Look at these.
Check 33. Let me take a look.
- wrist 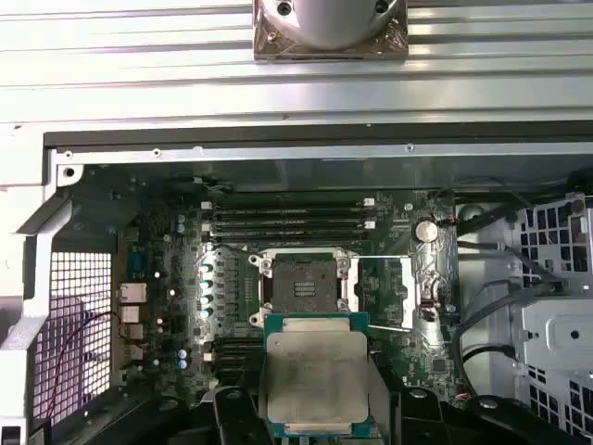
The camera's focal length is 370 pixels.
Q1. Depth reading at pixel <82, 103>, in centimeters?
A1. 38.0 centimeters

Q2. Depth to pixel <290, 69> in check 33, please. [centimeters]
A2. 38.1 centimeters

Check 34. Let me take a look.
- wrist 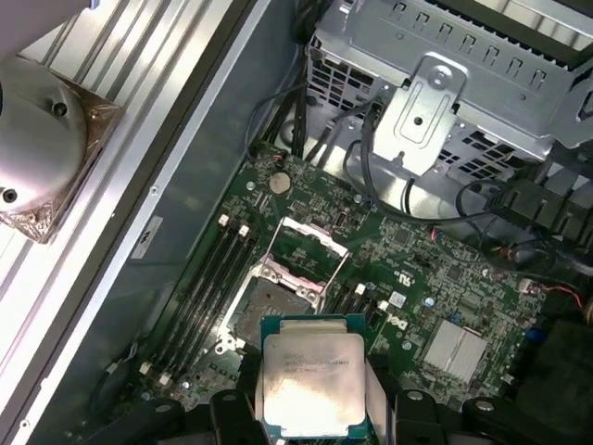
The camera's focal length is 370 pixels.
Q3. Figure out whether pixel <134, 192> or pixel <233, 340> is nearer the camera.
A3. Pixel <134, 192>

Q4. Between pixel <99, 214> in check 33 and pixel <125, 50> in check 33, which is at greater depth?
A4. Pixel <125, 50> in check 33

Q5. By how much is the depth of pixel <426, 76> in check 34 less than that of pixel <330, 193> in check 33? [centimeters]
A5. 7.8 centimeters

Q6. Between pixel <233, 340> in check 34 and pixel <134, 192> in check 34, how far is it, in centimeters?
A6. 18.3 centimeters

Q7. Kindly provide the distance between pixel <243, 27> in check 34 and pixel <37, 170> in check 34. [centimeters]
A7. 24.7 centimeters

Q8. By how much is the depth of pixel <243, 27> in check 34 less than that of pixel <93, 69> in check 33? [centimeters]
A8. 18.2 centimeters

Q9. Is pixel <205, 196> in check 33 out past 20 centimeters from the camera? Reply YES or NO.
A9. YES

